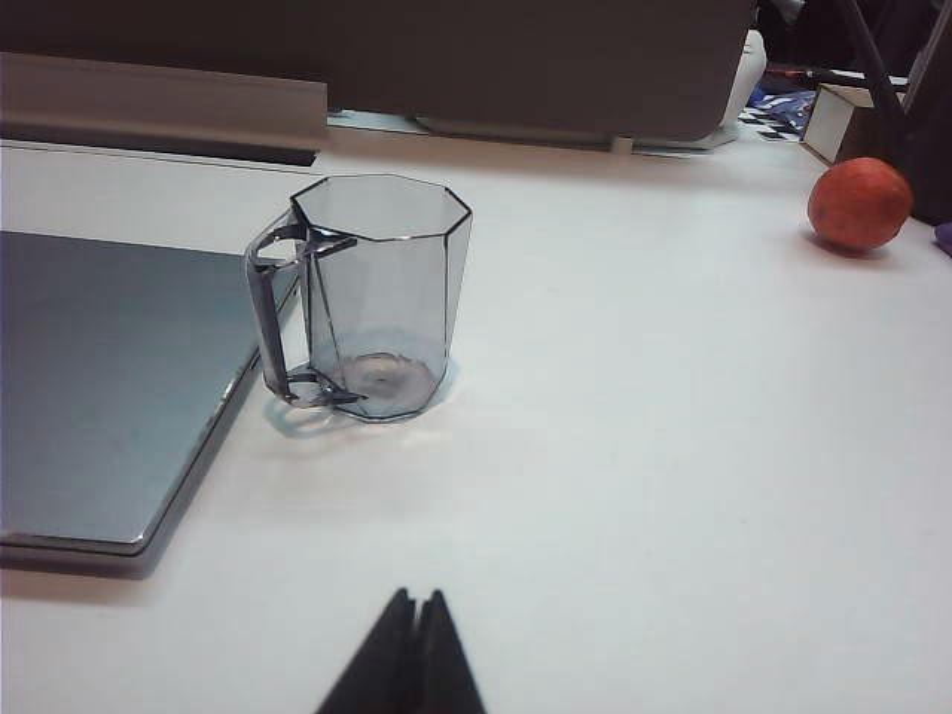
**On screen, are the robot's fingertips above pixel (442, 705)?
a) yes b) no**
a)

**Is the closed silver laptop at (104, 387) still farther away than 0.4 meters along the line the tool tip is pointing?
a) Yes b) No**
b)

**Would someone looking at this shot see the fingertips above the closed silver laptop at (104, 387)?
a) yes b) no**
b)

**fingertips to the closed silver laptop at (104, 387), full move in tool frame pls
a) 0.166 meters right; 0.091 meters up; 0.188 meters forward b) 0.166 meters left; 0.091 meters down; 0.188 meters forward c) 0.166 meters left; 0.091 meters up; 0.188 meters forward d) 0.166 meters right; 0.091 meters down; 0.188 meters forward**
b)

